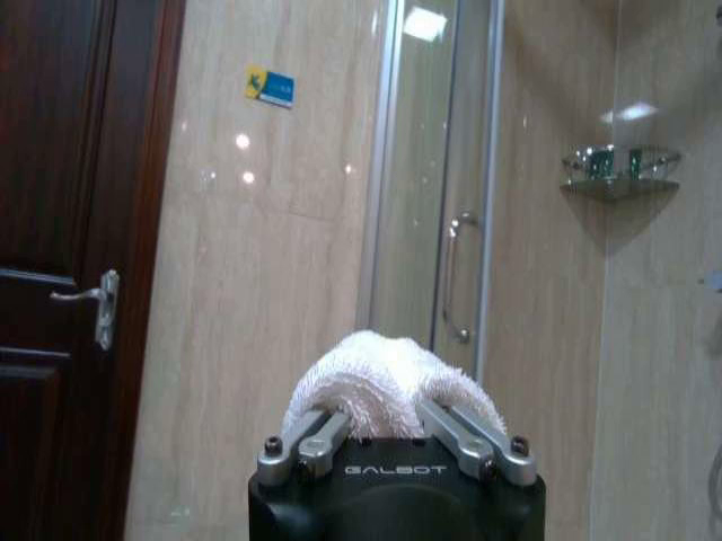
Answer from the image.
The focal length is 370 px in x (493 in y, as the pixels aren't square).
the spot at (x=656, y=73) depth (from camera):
46.4 inches
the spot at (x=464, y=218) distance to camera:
24.2 inches
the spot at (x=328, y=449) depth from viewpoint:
5.2 inches
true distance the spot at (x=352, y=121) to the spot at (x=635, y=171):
35.4 inches
